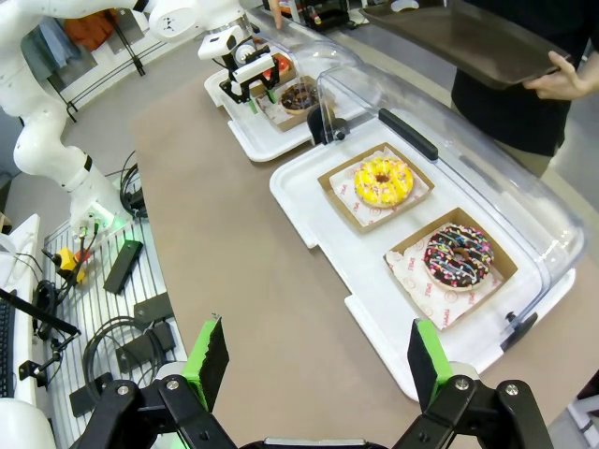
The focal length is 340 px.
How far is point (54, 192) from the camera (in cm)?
231.3
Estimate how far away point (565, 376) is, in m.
0.321
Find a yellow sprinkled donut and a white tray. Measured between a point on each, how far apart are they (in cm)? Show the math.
Yellow sprinkled donut: at (384, 180), depth ≈ 52.6 cm
White tray: at (384, 311), depth ≈ 43.9 cm
Offset in the image plane ≈ 19.0 cm
Depth offset = 52.6 - 43.9 = 8.7 cm
Total distance = √(offset in the image plane² + depth offset²) = √(19.0² + 8.7²) = 20.9 cm
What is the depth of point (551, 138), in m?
0.546
